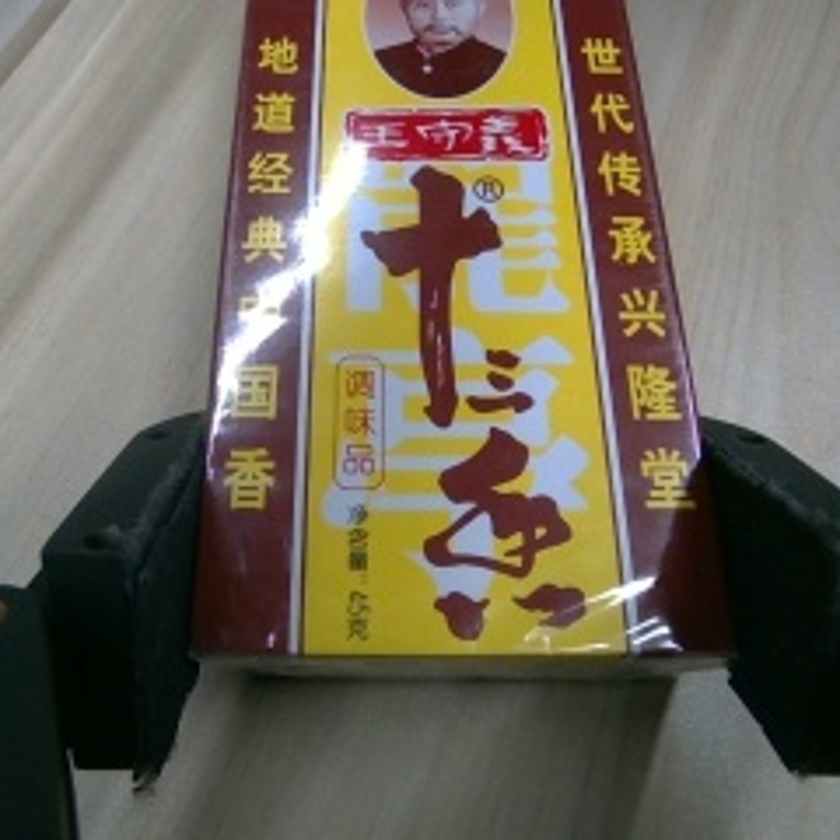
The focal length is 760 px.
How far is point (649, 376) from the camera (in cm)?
8.1
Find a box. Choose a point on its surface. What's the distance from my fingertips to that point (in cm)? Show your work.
Where the fingertips would meet: at (443, 470), depth ~ 11.4 cm
Box: at (456, 505), depth ~ 7.6 cm
Ahead = object depth - fingertip depth = 7.6 - 11.4 = -3.8 cm
Right of the fingertips ~ -0.2 cm
Down from the fingertips ~ 0.1 cm
Straight-line distance = sqrt(ahead**2 + right**2 + down**2) = sqrt((-3.8)**2 + (-0.2)**2 + 0.1**2) = 3.8 cm
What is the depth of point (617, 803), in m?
0.096
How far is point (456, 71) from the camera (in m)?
0.097
